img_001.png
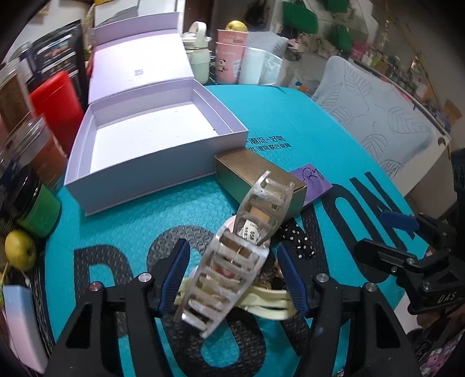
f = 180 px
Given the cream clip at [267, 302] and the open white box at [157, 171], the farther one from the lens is the open white box.
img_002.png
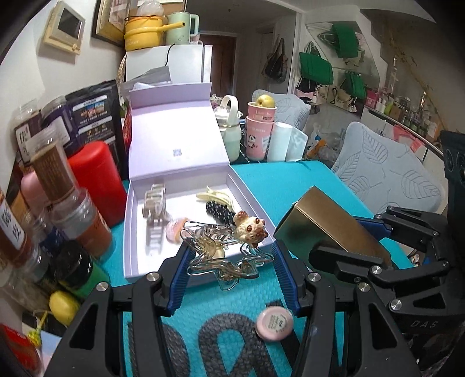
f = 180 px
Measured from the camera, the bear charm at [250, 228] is 4 inches away.
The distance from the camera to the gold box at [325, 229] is 4 inches.
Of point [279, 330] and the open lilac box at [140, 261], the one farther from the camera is the open lilac box at [140, 261].
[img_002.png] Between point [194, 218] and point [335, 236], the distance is 11 inches.
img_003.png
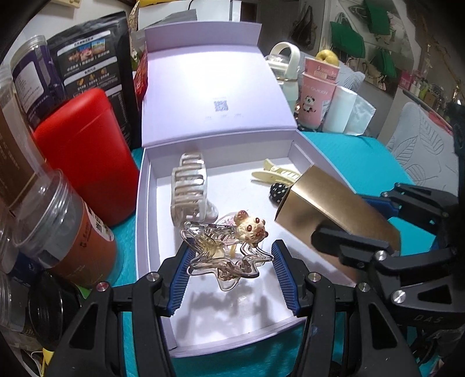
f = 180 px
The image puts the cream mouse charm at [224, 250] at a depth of 4 inches.
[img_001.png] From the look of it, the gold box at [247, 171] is 7 inches from the camera.
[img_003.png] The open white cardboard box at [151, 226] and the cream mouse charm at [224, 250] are 4 inches apart.
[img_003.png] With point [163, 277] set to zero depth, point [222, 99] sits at 6 inches.
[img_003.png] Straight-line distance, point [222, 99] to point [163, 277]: 9 inches.
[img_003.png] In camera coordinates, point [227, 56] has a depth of 10 inches.
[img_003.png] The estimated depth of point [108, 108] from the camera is 5 inches.
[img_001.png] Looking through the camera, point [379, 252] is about 3 inches away.
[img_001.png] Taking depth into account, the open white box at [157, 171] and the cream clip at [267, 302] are 6 inches apart.
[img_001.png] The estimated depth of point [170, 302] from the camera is 3 inches.
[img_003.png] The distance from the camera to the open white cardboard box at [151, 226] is 7 inches.
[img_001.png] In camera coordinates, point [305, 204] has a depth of 8 inches.
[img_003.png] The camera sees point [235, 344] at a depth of 3 inches.
